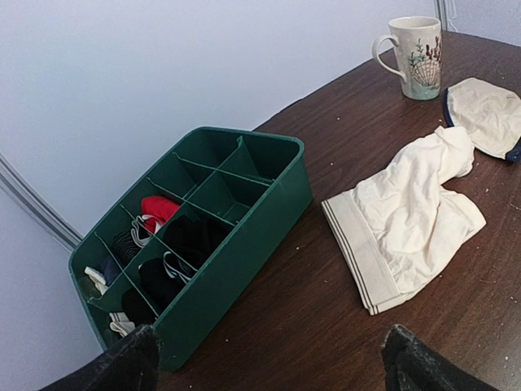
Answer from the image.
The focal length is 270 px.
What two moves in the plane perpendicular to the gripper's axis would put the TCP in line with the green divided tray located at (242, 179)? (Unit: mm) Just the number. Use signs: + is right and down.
(-34, 23)
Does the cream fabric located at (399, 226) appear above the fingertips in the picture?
yes
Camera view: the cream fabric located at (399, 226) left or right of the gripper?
right
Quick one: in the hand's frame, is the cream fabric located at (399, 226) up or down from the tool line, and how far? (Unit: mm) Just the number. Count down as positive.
40
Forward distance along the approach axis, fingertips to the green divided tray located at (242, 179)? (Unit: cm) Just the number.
25.2
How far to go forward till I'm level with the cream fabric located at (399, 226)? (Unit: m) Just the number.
0.164
